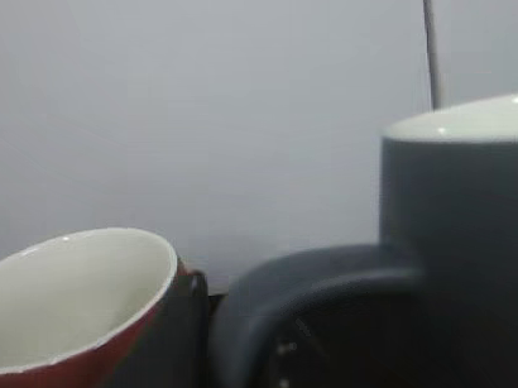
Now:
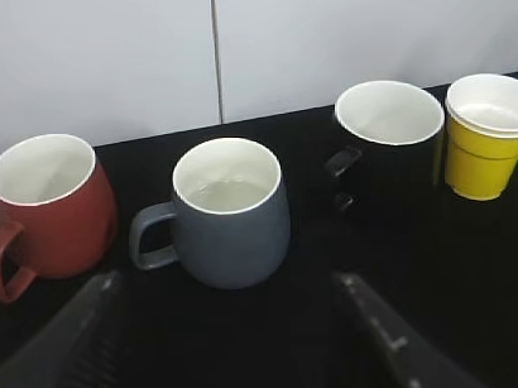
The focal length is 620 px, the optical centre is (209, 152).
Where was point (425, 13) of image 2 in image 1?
out of view
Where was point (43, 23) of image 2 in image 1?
[123, 57]
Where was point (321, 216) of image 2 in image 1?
out of view
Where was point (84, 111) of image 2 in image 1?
[190, 225]
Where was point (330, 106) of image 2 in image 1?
out of view
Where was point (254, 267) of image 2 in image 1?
out of view
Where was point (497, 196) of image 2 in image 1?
out of view
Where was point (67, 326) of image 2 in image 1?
on the gripper
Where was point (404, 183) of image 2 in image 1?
out of view
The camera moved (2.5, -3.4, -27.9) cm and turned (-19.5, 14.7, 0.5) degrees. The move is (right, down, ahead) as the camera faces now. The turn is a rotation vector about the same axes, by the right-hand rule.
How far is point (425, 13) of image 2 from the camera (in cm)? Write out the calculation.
In image 1: out of view, so can't triangulate
Depth by eye ~ 60.1 cm
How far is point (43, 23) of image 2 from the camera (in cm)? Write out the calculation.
In image 1: (123, 57)
Lens distortion: small
Without the rotation = (123, 57) rotated by (19.5, -14.7, -0.5) degrees = (-76, -198)
Disparity in y = -198 - 23 = -221 px
Pixels from centre = -198 - 152 = -350 px
Depth = (focal length * move down - pixels from centre * move ahead) / disparity = (620 * (-3.4) - (-350) * (-27.9)) / (-221) = (-2108 - 9765) / (-221) = -11873 / (-221) = 53.7 cm
